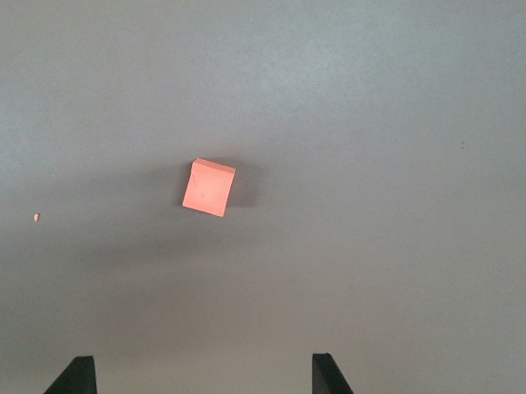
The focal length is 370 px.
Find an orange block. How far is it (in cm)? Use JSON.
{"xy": [210, 181], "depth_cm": 50.0}
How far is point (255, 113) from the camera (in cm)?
52.7
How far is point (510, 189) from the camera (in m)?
0.536
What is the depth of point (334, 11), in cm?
48.2
